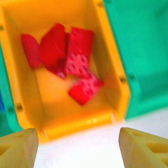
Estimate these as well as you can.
> Can you tell how far the green container @ (x=2, y=87) is from the camera? Use cm. Format: JSON
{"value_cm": 14.2}
> aligned with the orange container @ (x=69, y=124) within 2.7 cm? Format: JSON
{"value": false}
> up or down, tool frame, gripper line to the green container @ (x=2, y=87), how far
Use cm. Format: JSON Count down as positive.
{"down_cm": -0.6}
> Along the approach direction, how far must the gripper still advance to reach the orange container @ (x=69, y=124)? Use cm. Format: JSON
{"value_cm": 6.6}
> Lateral offset direction of the green container @ (x=2, y=87) relative to the TCP: left or right? Format: JSON
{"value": "left"}
